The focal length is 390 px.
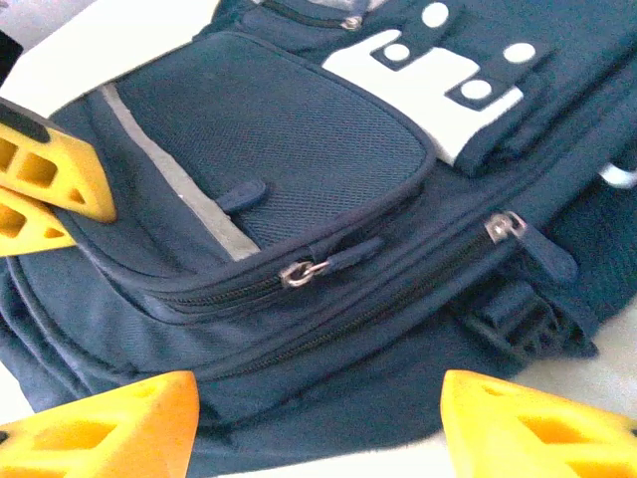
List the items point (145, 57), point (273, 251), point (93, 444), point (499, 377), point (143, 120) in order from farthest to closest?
point (145, 57)
point (143, 120)
point (499, 377)
point (273, 251)
point (93, 444)

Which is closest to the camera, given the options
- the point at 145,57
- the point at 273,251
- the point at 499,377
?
the point at 273,251

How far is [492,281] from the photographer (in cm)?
17.0

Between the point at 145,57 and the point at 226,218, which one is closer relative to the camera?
the point at 226,218

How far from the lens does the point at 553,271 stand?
15.7 centimetres

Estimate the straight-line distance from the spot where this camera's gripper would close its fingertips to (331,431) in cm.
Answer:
7.6

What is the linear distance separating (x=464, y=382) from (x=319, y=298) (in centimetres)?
7.3

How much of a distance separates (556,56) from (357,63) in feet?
0.340

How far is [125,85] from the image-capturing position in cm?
23.6

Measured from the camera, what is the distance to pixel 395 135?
0.175 m

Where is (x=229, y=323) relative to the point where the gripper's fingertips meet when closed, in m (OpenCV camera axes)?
(-0.034, -0.005, 0.054)

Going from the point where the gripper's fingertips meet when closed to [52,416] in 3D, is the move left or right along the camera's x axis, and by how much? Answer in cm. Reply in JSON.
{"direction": "left", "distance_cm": 4.8}

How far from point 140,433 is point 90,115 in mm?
207

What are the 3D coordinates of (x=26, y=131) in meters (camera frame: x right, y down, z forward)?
(-0.101, -0.039, 0.134)

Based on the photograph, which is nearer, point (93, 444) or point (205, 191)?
point (93, 444)

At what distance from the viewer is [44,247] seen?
0.146 metres

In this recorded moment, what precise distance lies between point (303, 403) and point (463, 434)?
8.5 cm

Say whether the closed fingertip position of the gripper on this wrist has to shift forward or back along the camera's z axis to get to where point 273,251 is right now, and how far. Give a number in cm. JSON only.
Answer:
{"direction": "forward", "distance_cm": 4.5}

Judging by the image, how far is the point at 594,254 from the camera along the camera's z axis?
6.83 inches

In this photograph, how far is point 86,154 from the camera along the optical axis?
15.3 centimetres

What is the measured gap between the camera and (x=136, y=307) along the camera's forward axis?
0.496ft

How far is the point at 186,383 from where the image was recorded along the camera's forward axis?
85mm

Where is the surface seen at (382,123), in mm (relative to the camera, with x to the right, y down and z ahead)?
(29, -55, 180)

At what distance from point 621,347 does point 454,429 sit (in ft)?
0.530

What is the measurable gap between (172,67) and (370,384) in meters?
0.221

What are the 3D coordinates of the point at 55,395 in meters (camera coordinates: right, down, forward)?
(-0.126, 0.073, 0.185)

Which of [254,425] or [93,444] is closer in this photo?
[93,444]
